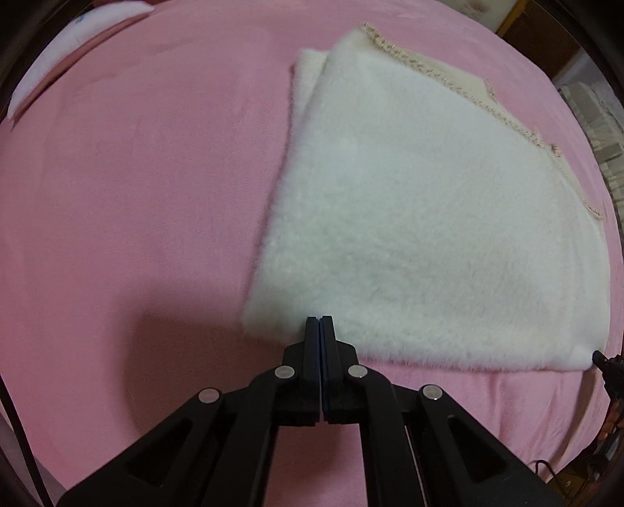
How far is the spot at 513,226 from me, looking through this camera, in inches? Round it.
6 inches

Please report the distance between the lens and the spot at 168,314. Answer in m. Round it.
0.12 meters

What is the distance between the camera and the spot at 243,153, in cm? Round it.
14 centimeters

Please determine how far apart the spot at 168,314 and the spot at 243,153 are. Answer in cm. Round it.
11 centimeters

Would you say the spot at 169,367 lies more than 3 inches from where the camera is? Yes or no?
yes

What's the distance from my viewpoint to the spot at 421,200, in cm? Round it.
16 centimeters

